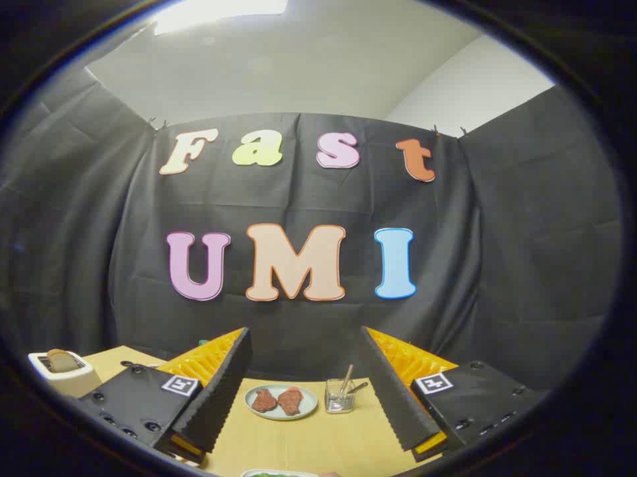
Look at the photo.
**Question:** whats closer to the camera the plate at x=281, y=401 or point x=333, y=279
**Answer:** The plate at x=281, y=401 is closer.

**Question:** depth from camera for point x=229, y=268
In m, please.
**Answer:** It's about 0.748 m away.

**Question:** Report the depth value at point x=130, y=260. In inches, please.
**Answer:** 27.2 in.

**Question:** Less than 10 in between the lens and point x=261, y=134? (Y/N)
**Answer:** N

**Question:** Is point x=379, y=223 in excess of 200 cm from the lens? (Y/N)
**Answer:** N

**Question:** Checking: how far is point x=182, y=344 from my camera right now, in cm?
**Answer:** I'd estimate 66.3 cm.

